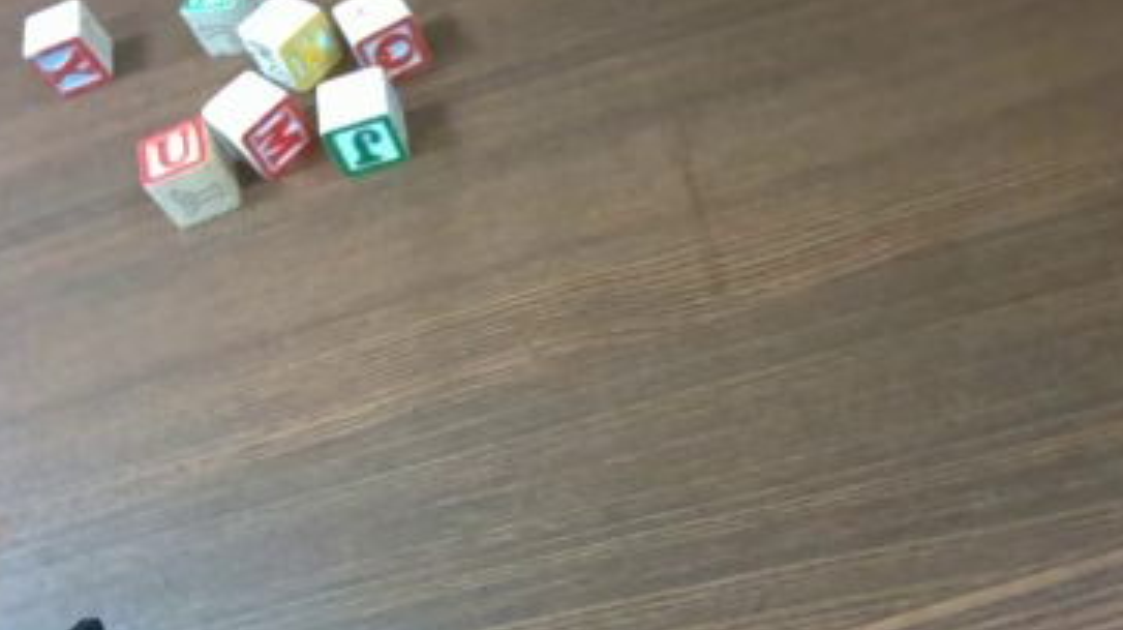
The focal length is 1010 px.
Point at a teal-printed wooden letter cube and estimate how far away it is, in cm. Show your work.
Position in the image: (367, 138)
Edges: (346, 74), (377, 169)
Span in the image = sqrt((377 - 346)^2 + (169 - 74)^2) = 100 px
Actual span ≈ 4.1 cm
Depth = focal length * actual span / span in the image = 1010 * 4.1 / 100 = 41.4 cm
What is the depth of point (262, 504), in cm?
36.2
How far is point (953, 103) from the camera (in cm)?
39.5
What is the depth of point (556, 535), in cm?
33.4
